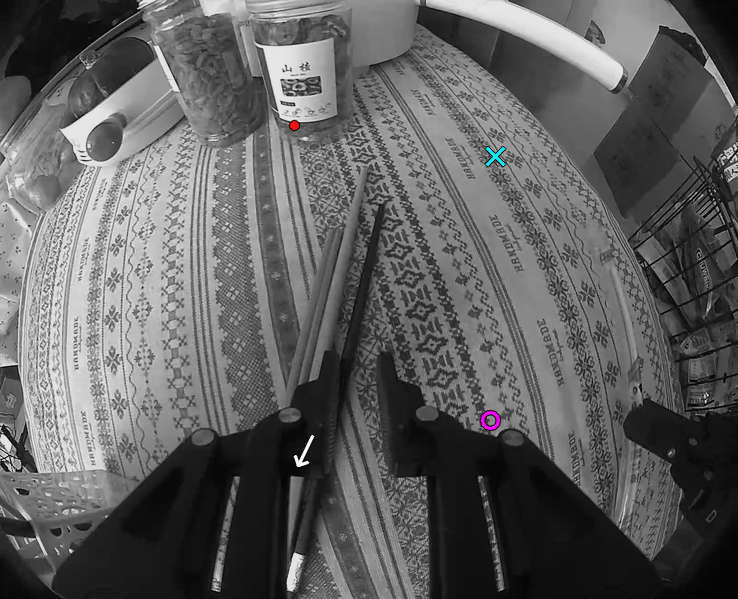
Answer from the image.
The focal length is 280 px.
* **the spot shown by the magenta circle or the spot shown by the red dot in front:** the spot shown by the magenta circle
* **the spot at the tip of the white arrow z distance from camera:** 6.4 centimetres
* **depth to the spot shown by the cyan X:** 17.8 centimetres
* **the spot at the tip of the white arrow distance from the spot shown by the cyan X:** 22.1 centimetres
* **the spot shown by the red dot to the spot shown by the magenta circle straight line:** 21.0 centimetres
